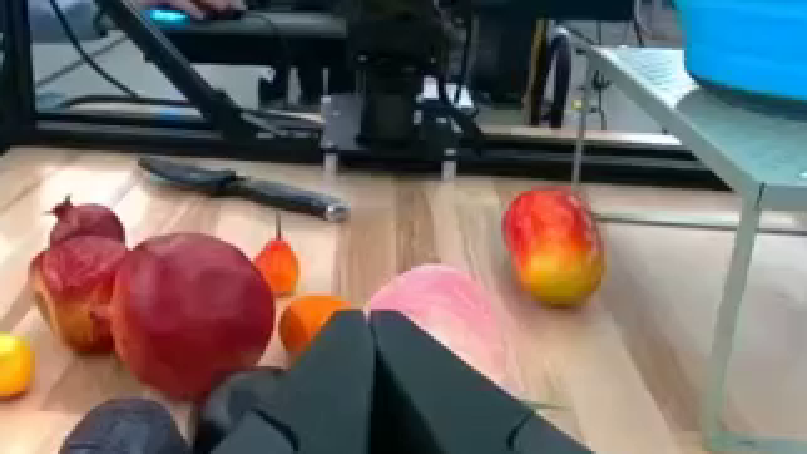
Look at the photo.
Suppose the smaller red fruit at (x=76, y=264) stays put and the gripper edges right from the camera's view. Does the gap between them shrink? no
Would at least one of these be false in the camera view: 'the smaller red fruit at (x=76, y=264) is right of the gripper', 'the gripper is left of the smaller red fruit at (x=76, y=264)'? yes
